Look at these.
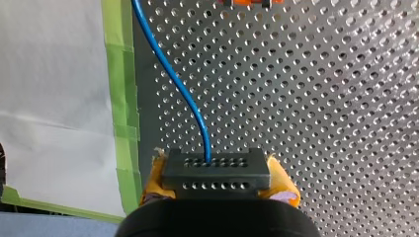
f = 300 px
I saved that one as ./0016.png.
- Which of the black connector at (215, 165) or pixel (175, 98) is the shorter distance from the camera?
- the black connector at (215, 165)
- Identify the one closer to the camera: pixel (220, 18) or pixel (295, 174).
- Pretty sure it's pixel (220, 18).
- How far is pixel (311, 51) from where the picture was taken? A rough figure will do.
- Estimated at 352 mm.
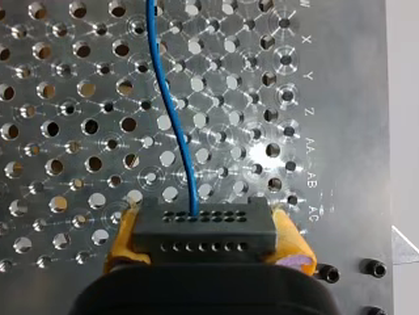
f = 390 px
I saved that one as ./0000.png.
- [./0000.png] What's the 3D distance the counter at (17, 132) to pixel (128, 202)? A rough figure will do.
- Approximately 68 mm.
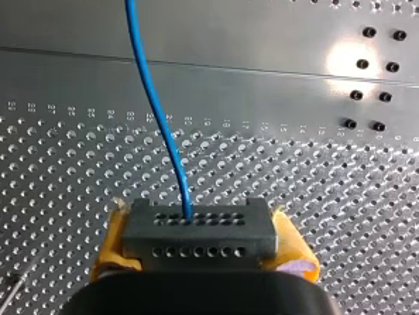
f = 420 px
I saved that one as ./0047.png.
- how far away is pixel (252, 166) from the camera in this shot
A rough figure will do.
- Roughly 457 mm.
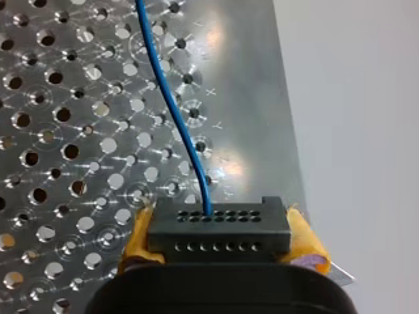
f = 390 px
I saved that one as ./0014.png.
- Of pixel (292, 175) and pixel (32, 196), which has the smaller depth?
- It looks like pixel (32, 196) is nearer.
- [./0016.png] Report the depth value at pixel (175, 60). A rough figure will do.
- About 393 mm.
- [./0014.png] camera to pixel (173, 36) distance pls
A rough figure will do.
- I'd estimate 227 mm.
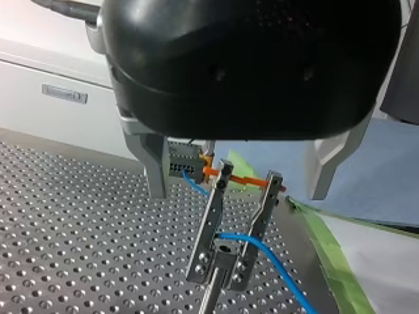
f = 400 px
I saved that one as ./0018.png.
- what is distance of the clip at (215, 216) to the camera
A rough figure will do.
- It's roughly 187 mm from the lens.
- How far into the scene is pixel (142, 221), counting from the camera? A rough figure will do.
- I'd estimate 461 mm.
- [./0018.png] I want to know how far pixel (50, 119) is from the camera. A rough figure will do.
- Approximately 1081 mm.
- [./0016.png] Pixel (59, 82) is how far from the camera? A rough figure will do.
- About 457 mm from the camera.
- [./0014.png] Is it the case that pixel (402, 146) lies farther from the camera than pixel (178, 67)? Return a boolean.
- True
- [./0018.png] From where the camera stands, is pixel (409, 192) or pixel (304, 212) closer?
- Closer: pixel (304, 212)
